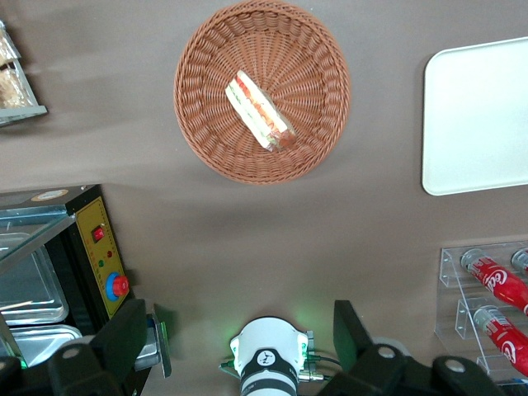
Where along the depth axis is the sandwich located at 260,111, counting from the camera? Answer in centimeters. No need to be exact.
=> It's roughly 50 cm from the lens.
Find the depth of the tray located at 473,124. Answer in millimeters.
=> The depth is 587 mm.
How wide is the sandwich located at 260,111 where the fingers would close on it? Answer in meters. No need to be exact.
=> I'd put it at 0.05 m.
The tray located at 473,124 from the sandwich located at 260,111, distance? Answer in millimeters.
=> It's about 403 mm.
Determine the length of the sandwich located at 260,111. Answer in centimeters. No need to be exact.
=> That's around 14 cm.
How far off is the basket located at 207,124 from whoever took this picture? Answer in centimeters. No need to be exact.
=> The camera is 59 cm from the basket located at 207,124.
